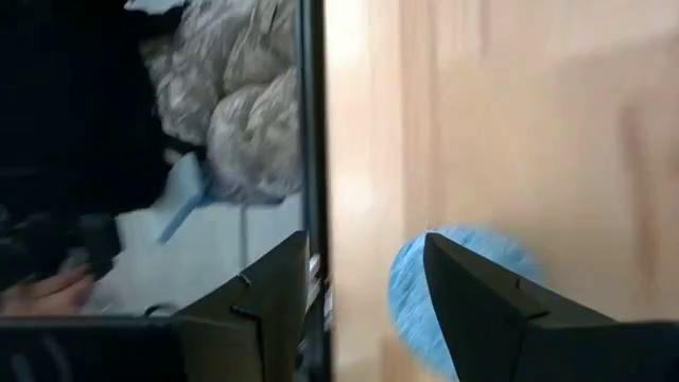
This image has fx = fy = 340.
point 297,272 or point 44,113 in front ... point 297,272
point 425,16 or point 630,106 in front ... point 630,106
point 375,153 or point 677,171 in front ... point 677,171
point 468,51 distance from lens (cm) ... 17.3
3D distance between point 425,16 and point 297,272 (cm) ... 16.8
